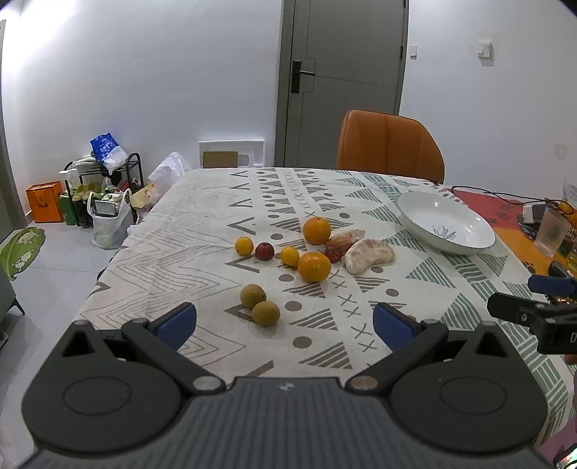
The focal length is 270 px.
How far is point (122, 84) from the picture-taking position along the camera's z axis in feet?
4.550

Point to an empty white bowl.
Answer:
(447,223)

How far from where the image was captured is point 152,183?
1.610 m

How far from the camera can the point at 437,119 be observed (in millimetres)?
1281

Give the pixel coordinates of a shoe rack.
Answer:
(105, 188)

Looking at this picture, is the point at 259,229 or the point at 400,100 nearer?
the point at 259,229

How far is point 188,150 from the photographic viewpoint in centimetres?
172.9

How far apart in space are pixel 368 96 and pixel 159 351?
197.6 cm

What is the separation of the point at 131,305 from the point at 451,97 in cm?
162.1

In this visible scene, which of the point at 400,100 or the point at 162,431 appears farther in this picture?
the point at 400,100

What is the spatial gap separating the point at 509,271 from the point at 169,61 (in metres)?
1.992

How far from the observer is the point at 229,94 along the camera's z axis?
1.560m

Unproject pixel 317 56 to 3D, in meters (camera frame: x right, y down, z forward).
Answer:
(0.202, -1.217, 1.462)

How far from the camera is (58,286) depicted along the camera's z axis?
115.8 cm

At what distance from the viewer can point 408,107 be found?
61.54 inches

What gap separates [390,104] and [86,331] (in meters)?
2.064

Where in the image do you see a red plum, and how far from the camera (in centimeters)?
[265,251], 34.6 centimeters

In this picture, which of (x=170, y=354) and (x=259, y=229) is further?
(x=259, y=229)

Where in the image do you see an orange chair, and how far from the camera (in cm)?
(389, 144), 92.9 cm

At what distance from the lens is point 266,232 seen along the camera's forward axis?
407 mm

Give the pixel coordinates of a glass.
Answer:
[551, 232]

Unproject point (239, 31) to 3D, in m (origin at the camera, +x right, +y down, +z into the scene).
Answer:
(-0.304, -1.346, 1.323)
